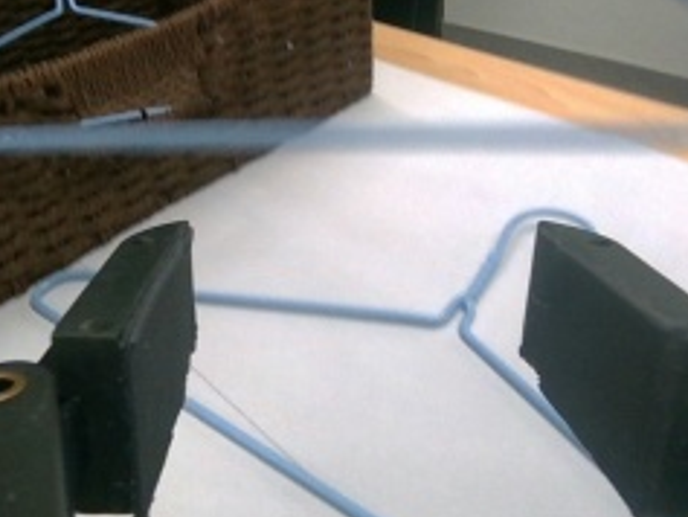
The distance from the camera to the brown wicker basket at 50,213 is 33.0 cm.
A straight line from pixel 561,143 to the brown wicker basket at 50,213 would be 31.3 cm long.
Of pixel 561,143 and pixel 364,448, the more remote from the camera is pixel 561,143.
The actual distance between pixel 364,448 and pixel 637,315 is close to 19.7 cm.
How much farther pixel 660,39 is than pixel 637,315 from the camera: 155.5 cm.
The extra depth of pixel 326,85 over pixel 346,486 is 19.0 cm.
